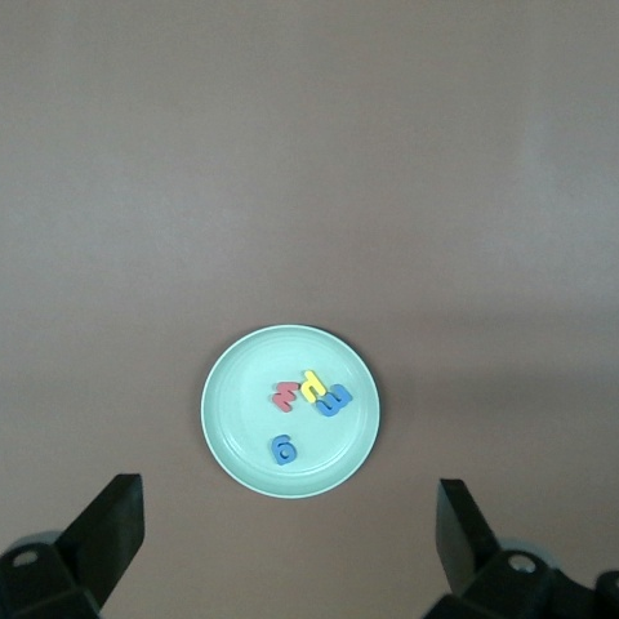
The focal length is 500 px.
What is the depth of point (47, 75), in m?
0.544
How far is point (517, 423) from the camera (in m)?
0.589
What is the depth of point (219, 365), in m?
0.555
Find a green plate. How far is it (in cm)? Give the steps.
Location: (332, 439)
Endpoints: (201, 411), (378, 411)
Span in the image = 378 - 201 = 177 px
True span ≈ 19.8 cm
Distance from the camera = focal length * true span / span in the image = 500 * 19.8 / 177 = 55.9 cm
